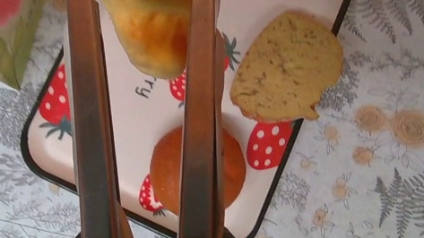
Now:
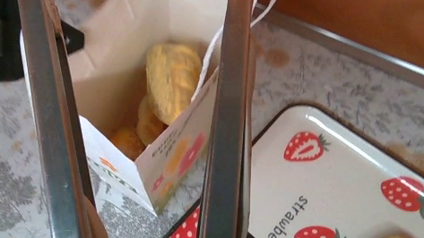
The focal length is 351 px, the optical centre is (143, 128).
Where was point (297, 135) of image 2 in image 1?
out of view
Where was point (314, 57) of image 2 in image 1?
out of view
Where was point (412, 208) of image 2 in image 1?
out of view
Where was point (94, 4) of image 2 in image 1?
out of view
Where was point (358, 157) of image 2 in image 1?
out of view
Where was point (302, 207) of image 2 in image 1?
hidden
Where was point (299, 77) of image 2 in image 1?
out of view
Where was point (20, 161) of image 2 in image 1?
out of view
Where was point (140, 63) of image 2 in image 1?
out of view
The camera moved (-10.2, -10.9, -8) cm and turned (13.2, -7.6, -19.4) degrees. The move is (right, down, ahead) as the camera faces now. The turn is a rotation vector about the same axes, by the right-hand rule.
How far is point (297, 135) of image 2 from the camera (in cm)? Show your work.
Match in image 1: out of view, so can't triangulate
Estimated depth ≈ 51.9 cm
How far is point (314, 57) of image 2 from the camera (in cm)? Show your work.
Match in image 1: out of view, so can't triangulate
Estimated depth ≈ 57.4 cm
